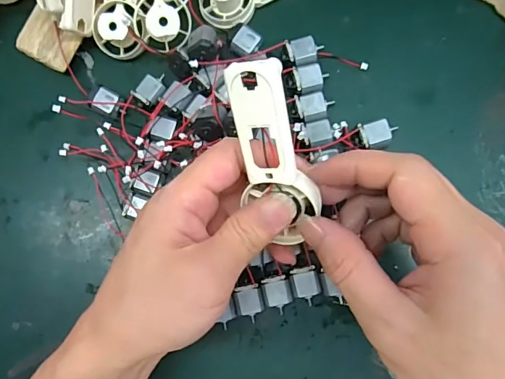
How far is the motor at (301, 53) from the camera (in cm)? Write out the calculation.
Opposite edges: (283, 50), (318, 50)
True size ≈ 2.5 cm
Size in pixels = 318 − 283 = 35 px
Focal length ≈ 440 px
Distance = focal length × true size ÷ size in pixels = 440 × 2.5 ÷ 35 = 31.4 cm
